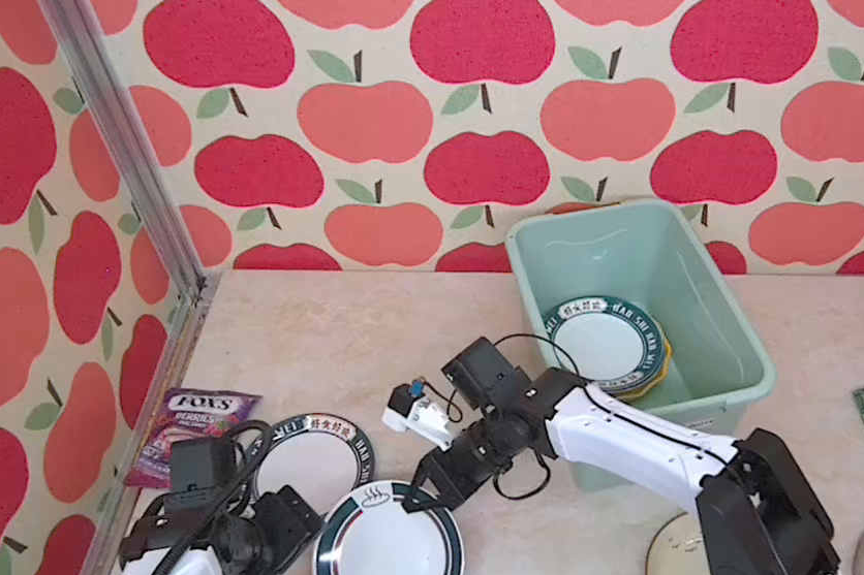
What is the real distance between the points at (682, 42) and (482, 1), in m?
0.264
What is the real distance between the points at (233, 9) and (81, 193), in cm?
30.9
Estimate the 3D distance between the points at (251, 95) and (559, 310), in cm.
52.7
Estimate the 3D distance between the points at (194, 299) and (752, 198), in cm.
91.2
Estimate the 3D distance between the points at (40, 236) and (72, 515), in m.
0.346
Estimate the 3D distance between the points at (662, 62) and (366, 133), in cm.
42.0
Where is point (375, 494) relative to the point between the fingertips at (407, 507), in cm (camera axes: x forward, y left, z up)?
0.0, 3.8, 1.5
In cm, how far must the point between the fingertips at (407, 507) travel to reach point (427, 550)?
5.7
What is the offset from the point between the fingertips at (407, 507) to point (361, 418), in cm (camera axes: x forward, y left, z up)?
16.8, 8.8, 9.0
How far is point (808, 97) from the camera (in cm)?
102.5
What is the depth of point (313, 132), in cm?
106.6
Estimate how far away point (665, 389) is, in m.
1.094
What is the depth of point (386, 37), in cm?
97.9
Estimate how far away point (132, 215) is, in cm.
111.7
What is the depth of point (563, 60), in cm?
100.2
